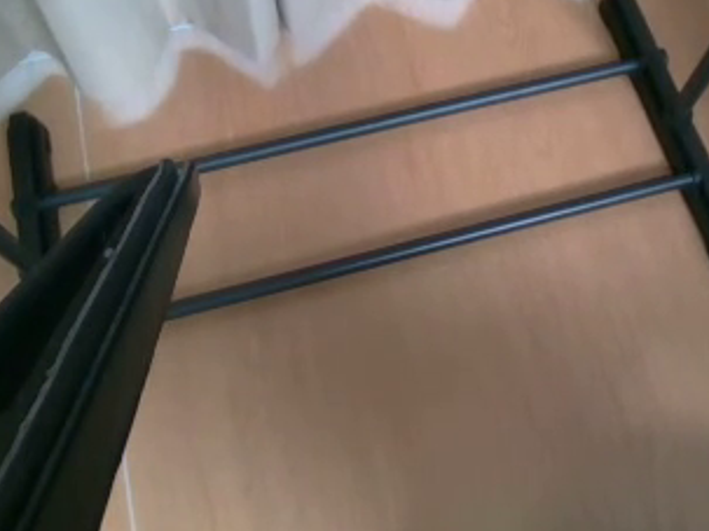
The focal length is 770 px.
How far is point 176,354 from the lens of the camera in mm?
845

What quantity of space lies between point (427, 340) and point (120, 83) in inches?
18.55

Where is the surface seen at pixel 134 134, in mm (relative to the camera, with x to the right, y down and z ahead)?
(-268, -162, 951)

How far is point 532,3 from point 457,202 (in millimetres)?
320

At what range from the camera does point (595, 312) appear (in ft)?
2.740

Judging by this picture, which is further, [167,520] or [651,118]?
[651,118]

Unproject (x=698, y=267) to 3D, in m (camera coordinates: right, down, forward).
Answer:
(0.392, 0.003, 0.847)

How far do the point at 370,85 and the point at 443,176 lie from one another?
6.26 inches

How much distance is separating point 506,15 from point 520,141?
7.78 inches

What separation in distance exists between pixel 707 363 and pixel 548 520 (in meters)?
0.242

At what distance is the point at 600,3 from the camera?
97.6 cm

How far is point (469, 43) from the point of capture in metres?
0.976

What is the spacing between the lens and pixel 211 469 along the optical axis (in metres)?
0.804

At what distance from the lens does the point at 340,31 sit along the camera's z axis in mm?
991

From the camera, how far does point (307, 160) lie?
3.031ft

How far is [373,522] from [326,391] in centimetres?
14.0

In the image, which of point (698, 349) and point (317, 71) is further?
point (317, 71)

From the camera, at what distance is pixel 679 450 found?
779mm

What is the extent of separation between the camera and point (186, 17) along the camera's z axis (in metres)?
0.931

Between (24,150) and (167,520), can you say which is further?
(24,150)

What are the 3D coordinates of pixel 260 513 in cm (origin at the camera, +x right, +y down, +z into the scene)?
(-9.1, 24.5, 78.5)
